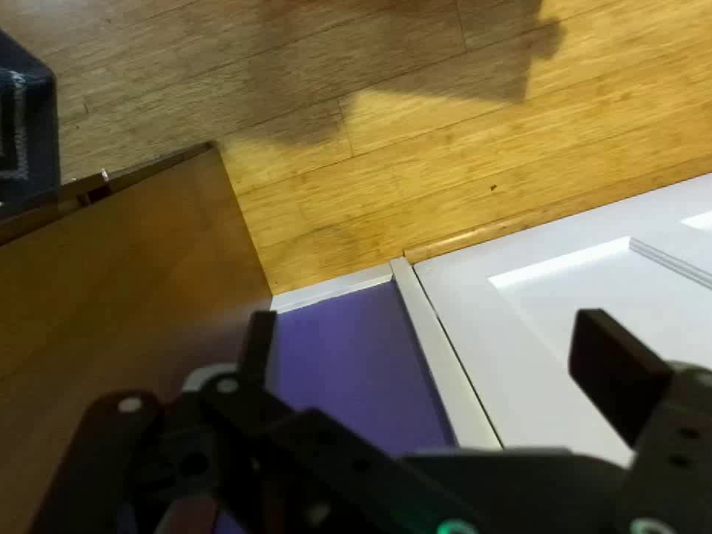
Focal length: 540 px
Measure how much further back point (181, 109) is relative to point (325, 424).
About 1.116 m.
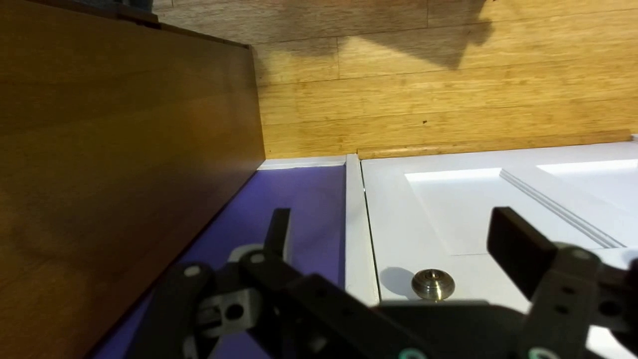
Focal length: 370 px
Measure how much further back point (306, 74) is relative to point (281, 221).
About 1.138 m.
